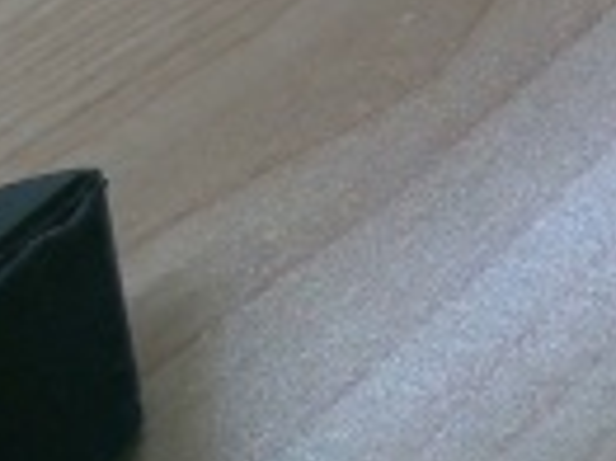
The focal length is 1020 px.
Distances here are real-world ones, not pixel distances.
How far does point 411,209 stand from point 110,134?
0.109 ft

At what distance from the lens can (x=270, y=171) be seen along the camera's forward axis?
0.110 m

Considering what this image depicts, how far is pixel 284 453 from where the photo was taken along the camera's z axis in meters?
0.099

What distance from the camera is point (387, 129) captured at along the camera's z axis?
10.9 centimetres

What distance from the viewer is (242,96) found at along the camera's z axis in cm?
11.4

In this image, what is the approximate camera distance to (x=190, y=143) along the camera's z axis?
0.113 m

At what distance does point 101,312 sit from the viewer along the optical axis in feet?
0.283

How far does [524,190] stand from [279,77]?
0.030 meters

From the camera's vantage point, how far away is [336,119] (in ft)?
0.362

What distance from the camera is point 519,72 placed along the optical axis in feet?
0.354

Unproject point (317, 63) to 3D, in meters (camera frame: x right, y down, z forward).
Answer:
(0.001, -0.018, 0.113)

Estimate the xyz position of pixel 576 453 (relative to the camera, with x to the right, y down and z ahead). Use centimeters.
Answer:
(2.5, 2.1, 9.2)

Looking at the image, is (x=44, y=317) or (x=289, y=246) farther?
(x=289, y=246)

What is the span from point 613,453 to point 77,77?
0.228 feet

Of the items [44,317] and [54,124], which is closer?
[44,317]

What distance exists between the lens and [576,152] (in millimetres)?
103

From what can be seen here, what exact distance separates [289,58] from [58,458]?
1.99 inches

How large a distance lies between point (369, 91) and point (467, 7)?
0.015 meters

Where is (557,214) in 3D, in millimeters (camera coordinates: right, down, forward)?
(25, -2, 101)
